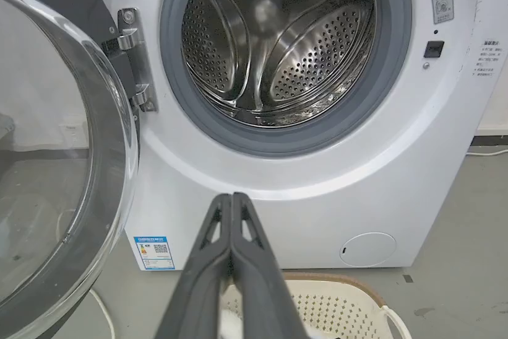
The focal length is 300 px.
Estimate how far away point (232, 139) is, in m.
0.496
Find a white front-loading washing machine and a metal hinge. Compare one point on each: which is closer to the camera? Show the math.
White front-loading washing machine: pixel (301, 137), depth ≈ 49.5 cm
Metal hinge: pixel (130, 30), depth ≈ 39.1 cm
Depths: 39.1 < 49.5
Closer: metal hinge
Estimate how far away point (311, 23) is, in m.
0.714
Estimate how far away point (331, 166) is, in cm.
51.7
